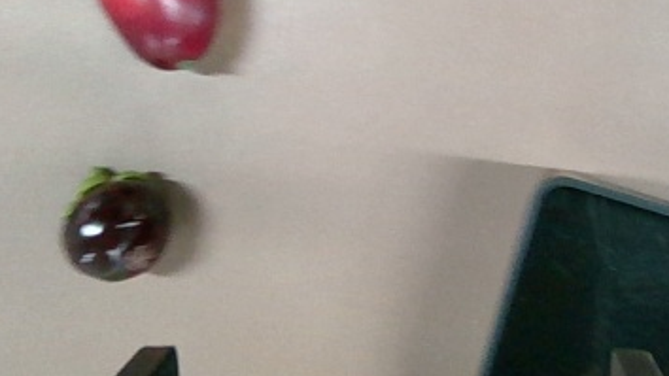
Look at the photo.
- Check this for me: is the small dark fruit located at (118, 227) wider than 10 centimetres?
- No.
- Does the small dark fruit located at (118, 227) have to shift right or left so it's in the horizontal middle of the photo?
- Right.
